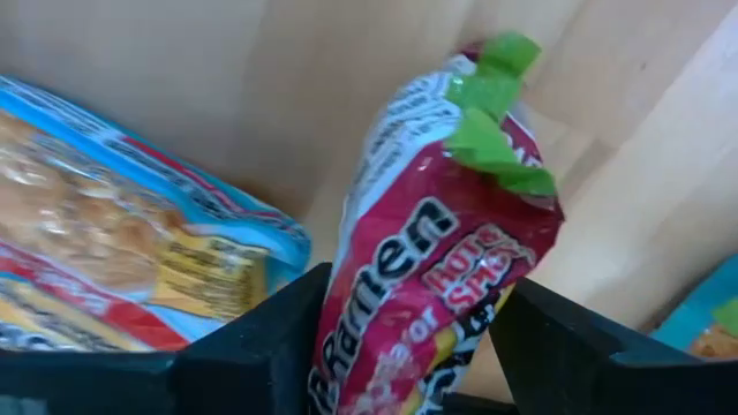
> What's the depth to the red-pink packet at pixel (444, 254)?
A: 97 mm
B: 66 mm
B: 66 mm
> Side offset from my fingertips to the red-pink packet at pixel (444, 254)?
right: 3 mm
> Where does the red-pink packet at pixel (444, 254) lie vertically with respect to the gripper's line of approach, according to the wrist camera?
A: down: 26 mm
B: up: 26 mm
B: up: 26 mm
